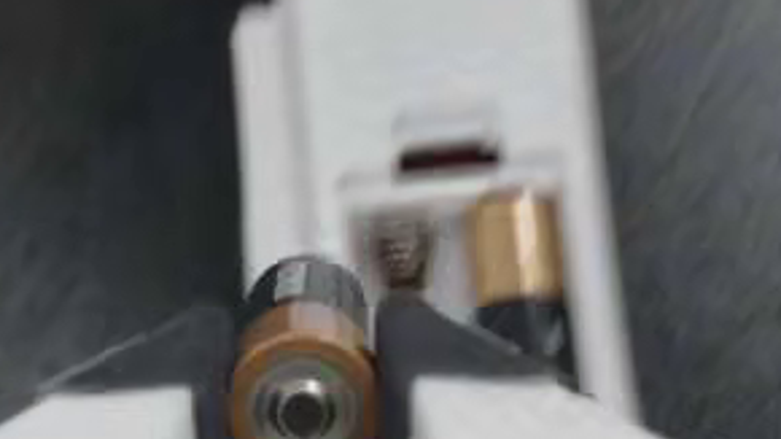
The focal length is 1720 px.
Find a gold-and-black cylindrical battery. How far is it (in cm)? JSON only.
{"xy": [513, 222], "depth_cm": 24.3}
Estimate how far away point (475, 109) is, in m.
0.248
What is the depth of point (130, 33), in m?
0.288
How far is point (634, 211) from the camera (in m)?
0.268
